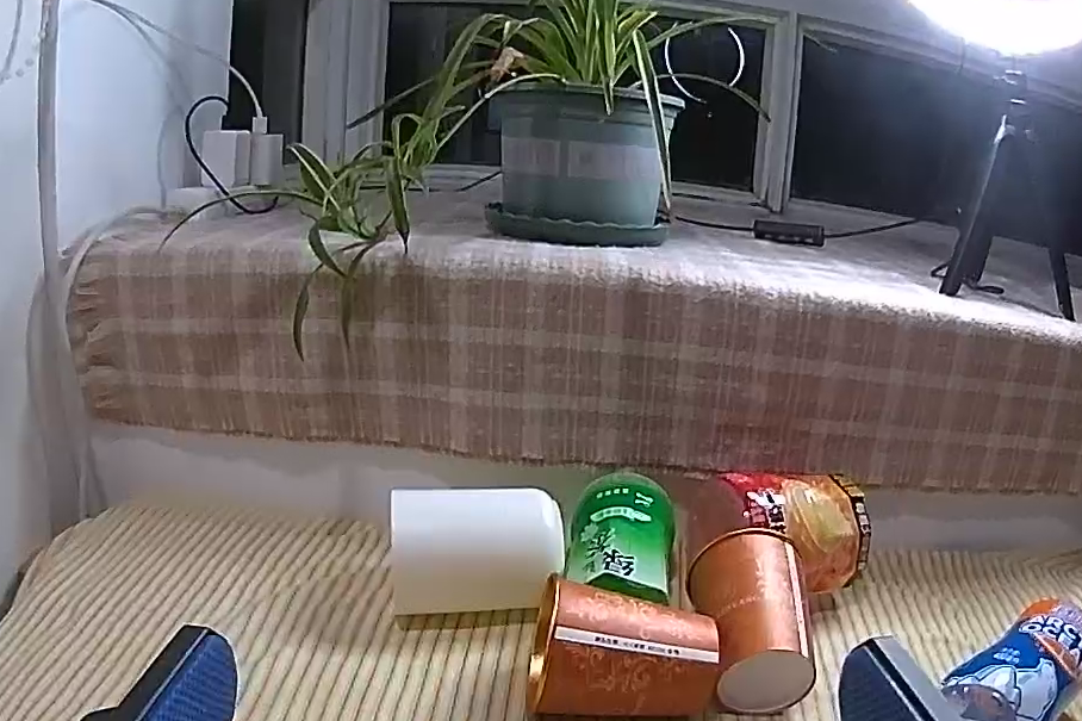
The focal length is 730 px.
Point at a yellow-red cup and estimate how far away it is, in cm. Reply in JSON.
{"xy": [821, 524], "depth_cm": 41.9}
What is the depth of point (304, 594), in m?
0.43
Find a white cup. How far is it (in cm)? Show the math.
Position in the image: (476, 554)
Endpoints: (386, 555), (564, 555)
Size in the image = 564 - 386 = 178 px
Actual size: about 10.0 cm
Depth = focal length * actual size / size in the image = 730 * 10.0 / 178 = 41.0 cm
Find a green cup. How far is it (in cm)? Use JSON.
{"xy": [625, 539], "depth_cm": 41.0}
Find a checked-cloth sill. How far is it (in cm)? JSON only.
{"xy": [648, 346], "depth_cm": 46.1}
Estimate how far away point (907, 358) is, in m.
0.45
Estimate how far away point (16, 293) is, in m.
0.43
